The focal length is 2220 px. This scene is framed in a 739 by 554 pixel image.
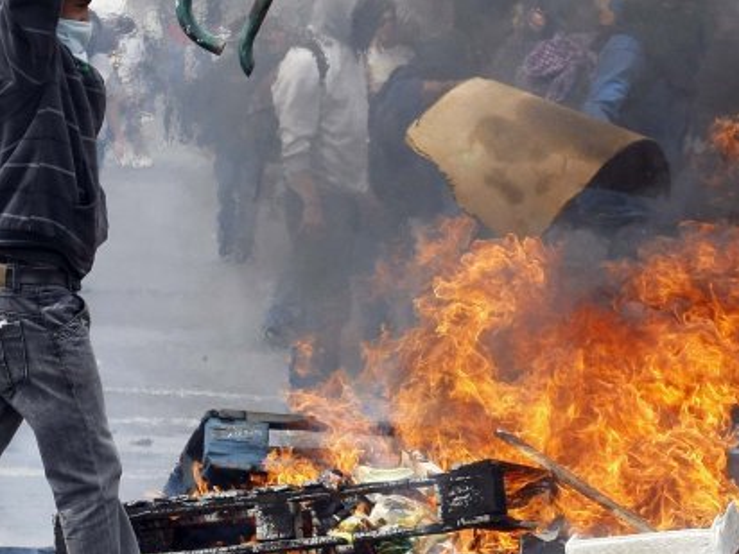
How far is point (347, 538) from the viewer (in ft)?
19.4

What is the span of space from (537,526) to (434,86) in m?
3.06

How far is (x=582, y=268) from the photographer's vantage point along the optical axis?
718cm

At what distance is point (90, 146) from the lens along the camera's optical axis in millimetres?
5440

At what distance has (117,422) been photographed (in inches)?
380

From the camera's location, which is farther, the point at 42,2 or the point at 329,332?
the point at 329,332

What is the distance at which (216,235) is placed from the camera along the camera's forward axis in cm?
1260

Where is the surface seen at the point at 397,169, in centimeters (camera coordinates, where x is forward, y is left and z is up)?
(917, -11, 44)

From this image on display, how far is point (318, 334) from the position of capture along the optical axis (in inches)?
361

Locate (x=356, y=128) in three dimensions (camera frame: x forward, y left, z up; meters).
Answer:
(10.58, 0.06, 0.71)

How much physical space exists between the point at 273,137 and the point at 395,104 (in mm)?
1830

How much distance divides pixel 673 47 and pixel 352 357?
175cm

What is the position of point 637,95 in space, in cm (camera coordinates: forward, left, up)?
(813, -98, 66)

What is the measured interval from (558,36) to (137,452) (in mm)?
2324

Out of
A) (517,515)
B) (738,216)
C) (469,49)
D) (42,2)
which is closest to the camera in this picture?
(42,2)

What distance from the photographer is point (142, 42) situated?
10833 millimetres

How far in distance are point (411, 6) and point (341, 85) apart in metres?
1.21

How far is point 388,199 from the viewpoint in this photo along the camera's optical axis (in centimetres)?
925

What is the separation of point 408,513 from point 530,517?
1.12 feet

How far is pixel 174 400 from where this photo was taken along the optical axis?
10356 mm

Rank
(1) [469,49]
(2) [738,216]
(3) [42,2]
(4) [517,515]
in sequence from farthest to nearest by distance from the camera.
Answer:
(1) [469,49] → (2) [738,216] → (4) [517,515] → (3) [42,2]

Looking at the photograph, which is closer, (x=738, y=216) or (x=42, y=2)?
(x=42, y=2)

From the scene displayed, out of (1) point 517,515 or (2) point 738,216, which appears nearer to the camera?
(1) point 517,515
